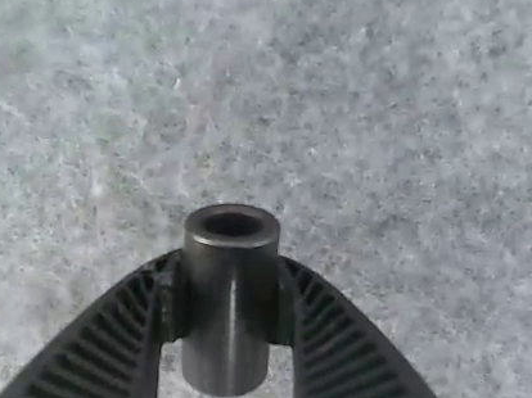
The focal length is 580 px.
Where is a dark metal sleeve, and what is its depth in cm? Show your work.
Pixel: (230, 247)
Edges: (226, 396), (232, 205)
Apparent size = √((232 - 226)² + (396 - 205)²) = 191 px
Actual size ≈ 4.0 cm
Depth = focal length × actual size / apparent size = 580 × 4.0 / 191 = 12.1 cm
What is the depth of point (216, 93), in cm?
16.1
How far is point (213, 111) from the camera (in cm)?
16.1
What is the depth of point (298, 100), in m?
0.160
